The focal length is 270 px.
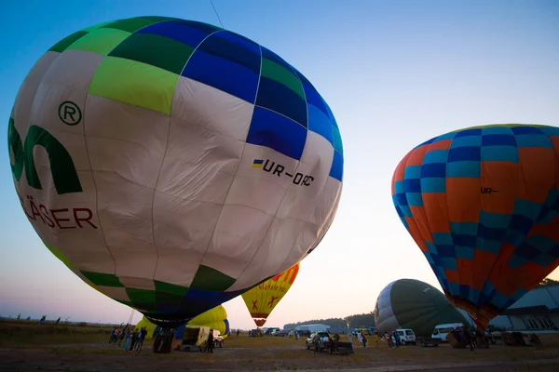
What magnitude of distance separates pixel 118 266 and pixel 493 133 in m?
17.7

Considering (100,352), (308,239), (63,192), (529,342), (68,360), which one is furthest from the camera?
(529,342)

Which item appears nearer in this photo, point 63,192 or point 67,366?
point 63,192

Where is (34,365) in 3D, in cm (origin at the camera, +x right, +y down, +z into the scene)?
(-587, 431, 651)

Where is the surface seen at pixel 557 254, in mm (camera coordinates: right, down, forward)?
(14432, 3554, 14133)

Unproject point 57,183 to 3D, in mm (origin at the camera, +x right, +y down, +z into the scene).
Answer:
(-3799, -40, 4656)

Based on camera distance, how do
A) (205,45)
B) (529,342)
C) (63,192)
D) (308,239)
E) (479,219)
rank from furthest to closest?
1. (529,342)
2. (479,219)
3. (308,239)
4. (205,45)
5. (63,192)

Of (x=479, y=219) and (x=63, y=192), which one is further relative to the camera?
(x=479, y=219)

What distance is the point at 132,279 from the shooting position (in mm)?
4953

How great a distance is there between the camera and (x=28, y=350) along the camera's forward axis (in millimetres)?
10375

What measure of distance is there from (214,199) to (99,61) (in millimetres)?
3166

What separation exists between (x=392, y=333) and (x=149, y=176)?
1994 cm

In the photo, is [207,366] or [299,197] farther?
[207,366]

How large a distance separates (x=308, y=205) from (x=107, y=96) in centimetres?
437

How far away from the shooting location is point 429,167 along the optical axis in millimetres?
15055

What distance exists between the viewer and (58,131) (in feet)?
15.0

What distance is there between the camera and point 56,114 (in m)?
4.58

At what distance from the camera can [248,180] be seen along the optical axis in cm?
517

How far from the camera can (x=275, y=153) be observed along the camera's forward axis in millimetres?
5453

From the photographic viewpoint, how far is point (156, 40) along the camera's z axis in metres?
5.24

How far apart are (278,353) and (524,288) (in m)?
13.1

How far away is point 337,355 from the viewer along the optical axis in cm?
1148

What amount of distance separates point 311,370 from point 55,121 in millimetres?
7778
